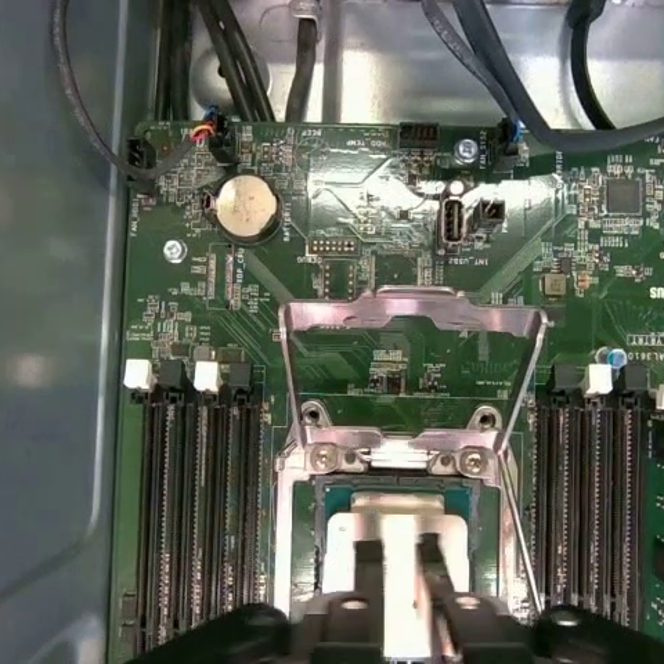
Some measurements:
[request] Not the length, the width: how wide is the small square chip seen at column 623, row 192?
[reply] About 0.5 inches.
[request] Please report the distance between the lens and the small square chip seen at column 623, row 192.
[reply] About 7.0 inches.
